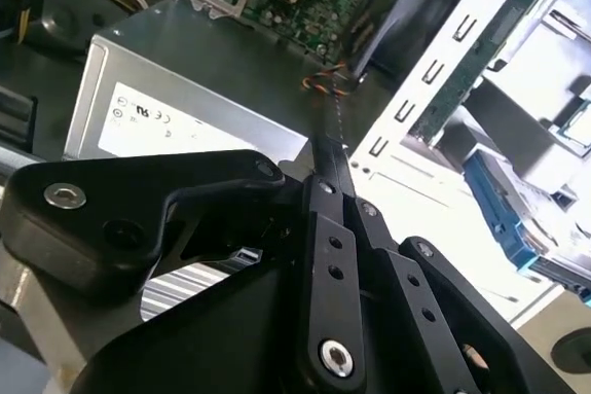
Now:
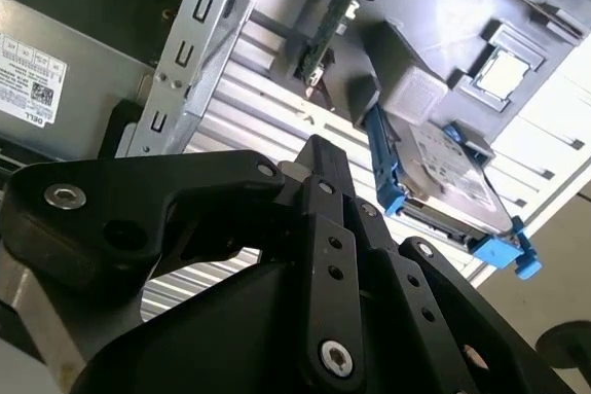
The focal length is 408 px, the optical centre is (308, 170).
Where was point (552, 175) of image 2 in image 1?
out of view
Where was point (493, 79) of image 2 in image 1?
[579, 129]
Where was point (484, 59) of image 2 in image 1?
[572, 110]
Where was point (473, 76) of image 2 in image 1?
[560, 126]
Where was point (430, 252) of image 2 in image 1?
on the gripper
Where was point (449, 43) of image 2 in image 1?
[540, 96]
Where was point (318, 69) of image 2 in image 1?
[440, 131]
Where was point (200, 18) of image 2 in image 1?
[401, 118]
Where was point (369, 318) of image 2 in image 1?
on the gripper
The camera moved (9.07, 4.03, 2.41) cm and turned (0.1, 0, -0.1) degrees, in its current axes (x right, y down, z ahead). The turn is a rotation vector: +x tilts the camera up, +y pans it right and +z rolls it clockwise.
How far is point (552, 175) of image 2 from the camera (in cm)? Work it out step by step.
Match in image 1: out of view, so can't triangulate
Depth by eye ≈ 41.4 cm
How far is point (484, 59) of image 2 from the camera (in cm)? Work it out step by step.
Match in image 1: (572, 110)
Lens distortion: small
Corrected for the turn = (572, 110) rotated by (-0.1, 0, 0.1) degrees = (572, 111)
Shift in x = 572 - 484 = 88 px
Pixels from centre = 572 - 308 = 264 px
Depth = (focal length × move right - pixels from centre × move ahead) / shift = (408 × 9.07 - 264 × 2.41) / 88 = (3700.56 - 636.24) / 88 = 3064.32 / 88 = 34.8 cm
